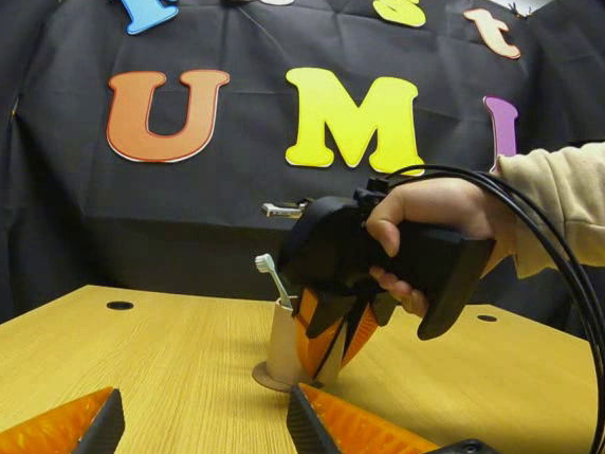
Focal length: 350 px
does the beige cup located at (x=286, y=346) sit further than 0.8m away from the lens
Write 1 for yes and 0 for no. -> 0
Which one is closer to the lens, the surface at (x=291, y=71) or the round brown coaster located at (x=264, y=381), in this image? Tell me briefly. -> The round brown coaster located at (x=264, y=381), it seems.
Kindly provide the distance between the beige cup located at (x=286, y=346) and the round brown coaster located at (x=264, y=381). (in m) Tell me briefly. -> ~0.053m
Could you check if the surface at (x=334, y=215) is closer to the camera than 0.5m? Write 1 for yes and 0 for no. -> 1
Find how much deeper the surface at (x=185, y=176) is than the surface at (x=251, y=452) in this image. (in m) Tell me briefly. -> Just about 0.478m.
